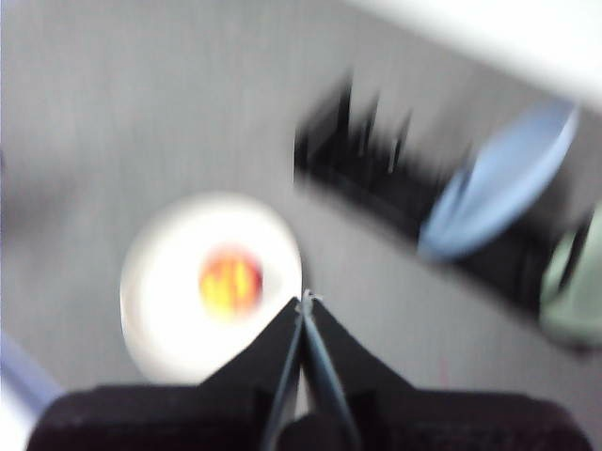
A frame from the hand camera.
Could you work out the distance between the point at column 466, row 245 and the point at column 117, row 245? Give it in centimeters. A rough figure will do. Digits only.
41
Can you tell how far the point at column 25, row 168 is from the camera? Give it in centimeters. A rough figure will do. Digits only.
60
Compute the norm of the vector from the point at column 289, row 406 to the point at column 45, row 314. Give it in centimeters. A rough figure will do. Digits only.
48
what depth is the point at column 45, row 314 at
Give it in centimeters. A rough figure will do. Digits only.
48
